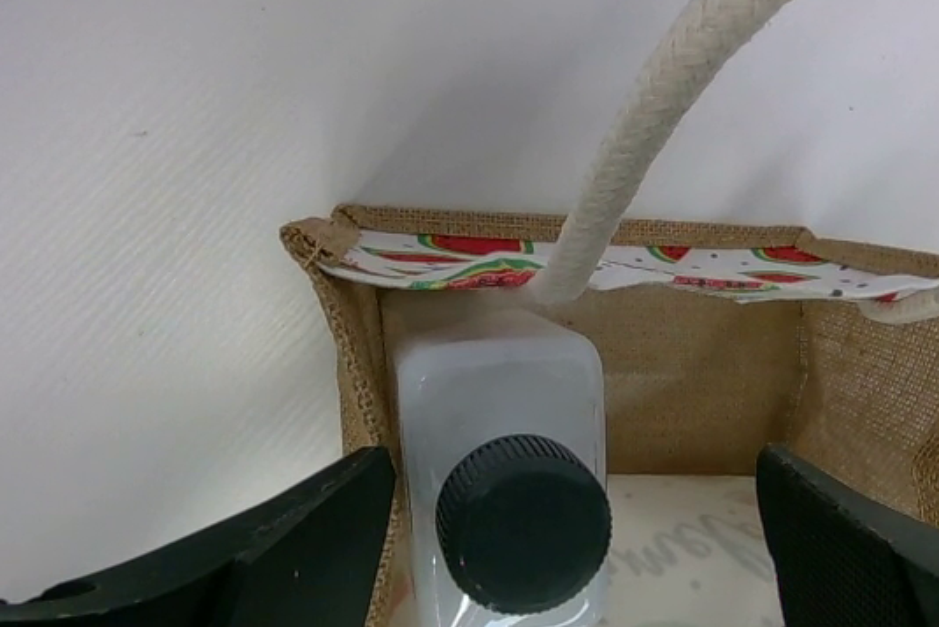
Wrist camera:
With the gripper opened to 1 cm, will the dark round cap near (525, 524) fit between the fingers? No
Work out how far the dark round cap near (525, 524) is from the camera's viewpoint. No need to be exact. About 13 cm
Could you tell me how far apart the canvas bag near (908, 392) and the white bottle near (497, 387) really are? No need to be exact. About 16 cm
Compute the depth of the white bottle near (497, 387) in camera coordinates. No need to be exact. About 14 cm
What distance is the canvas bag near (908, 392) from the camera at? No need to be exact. About 23 cm
